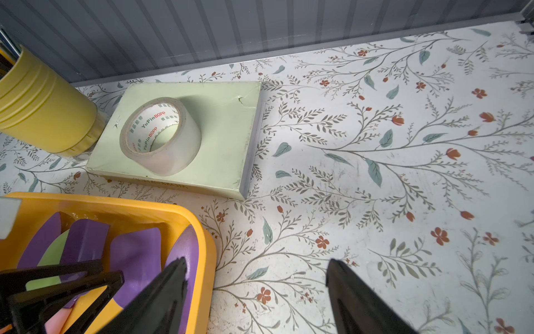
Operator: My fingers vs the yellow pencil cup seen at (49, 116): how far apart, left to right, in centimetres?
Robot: 31.4 cm left.
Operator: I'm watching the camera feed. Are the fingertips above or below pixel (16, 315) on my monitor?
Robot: Above.
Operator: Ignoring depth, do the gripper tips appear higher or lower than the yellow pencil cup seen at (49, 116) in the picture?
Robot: Lower.
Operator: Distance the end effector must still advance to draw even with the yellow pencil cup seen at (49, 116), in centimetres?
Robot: ~21.2 cm.
